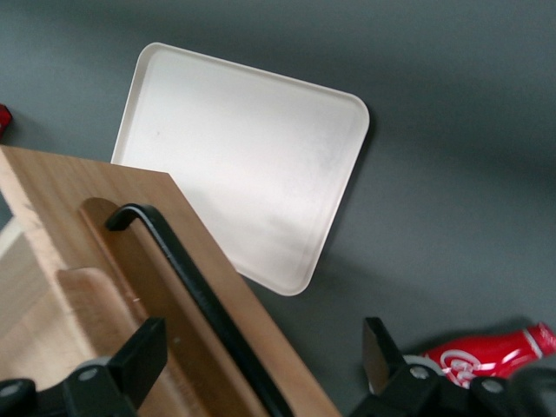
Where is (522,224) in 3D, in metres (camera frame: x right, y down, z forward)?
(0.256, 0.017, 0.353)

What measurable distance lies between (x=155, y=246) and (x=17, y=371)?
0.691 ft

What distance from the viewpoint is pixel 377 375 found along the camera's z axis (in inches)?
4.56

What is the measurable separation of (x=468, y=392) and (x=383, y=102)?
36.1 cm

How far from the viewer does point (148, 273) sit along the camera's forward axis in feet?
0.596

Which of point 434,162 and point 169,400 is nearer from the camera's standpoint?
point 169,400

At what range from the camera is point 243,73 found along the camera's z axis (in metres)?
0.462

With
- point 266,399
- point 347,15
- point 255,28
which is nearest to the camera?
point 266,399

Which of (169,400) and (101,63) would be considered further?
(101,63)

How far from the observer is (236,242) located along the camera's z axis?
0.475m

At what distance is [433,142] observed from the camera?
381mm

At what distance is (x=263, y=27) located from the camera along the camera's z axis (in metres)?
0.450

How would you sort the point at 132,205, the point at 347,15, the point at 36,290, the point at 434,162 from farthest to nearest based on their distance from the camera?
the point at 347,15
the point at 434,162
the point at 36,290
the point at 132,205

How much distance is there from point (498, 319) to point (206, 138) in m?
0.431

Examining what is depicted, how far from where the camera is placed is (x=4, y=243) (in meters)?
0.226

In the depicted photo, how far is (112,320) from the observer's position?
153 mm

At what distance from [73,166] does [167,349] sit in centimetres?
13.8

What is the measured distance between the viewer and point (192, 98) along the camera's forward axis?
0.493 m

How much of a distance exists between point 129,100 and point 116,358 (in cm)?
51.0

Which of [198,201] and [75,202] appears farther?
[198,201]

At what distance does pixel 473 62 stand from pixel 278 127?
0.235m

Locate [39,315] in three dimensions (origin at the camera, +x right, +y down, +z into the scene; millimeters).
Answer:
(-197, 87, 269)

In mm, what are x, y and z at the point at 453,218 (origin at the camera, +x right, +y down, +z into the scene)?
(194, 11, 377)
